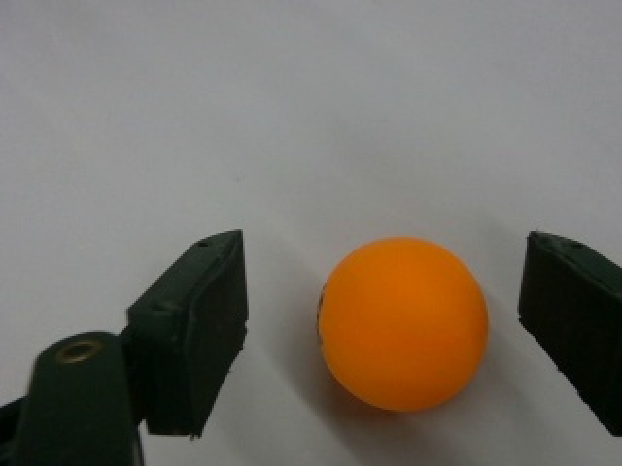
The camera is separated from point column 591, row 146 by 138mm.
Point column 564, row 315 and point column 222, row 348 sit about 65mm from each other.
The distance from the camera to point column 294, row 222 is 133mm.
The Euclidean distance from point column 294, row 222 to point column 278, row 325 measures 32mm.
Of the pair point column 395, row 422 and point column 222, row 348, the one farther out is point column 395, row 422.
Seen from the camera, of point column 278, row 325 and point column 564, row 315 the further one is point column 278, row 325.
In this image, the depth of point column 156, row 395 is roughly 65mm.
